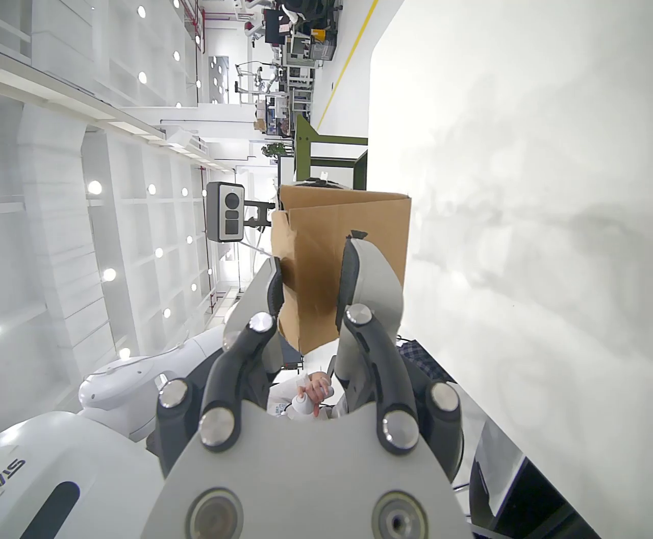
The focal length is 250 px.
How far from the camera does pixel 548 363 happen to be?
0.20 metres

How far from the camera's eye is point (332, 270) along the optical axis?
0.432 feet

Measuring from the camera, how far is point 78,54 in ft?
9.60

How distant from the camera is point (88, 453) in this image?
0.23 metres

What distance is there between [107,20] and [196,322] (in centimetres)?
608.2

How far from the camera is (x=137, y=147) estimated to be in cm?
442.4

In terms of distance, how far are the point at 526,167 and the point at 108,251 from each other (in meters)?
5.57

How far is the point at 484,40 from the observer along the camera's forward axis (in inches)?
9.47

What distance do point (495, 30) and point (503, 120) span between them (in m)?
0.10

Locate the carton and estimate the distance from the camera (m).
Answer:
(317,223), 0.125 m

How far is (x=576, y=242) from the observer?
17.4 centimetres

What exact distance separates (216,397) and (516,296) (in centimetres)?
27.9

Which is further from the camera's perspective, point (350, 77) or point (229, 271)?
point (229, 271)

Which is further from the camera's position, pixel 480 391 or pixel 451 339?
pixel 451 339

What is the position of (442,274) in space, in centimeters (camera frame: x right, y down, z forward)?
(17.6, 1.8, 35.2)

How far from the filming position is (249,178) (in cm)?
611.3

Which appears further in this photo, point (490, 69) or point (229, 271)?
point (229, 271)

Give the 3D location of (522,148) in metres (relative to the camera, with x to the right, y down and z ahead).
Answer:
(0.189, -0.108, 0.215)
